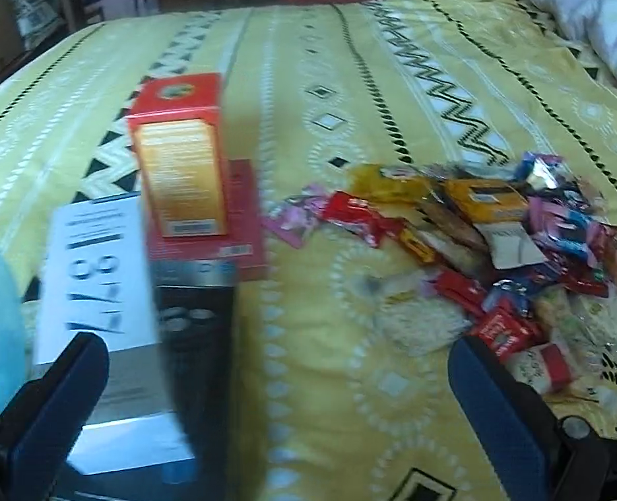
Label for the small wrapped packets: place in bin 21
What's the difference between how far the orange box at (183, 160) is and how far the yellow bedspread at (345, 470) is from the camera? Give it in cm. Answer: 6.9
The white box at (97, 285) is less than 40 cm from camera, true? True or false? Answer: true
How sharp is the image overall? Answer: The image is somewhat blurry, with the print on the boxes hard to read.
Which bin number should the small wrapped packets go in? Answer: bin 21
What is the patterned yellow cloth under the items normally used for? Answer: covering a surface
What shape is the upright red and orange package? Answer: a tall rectangular box
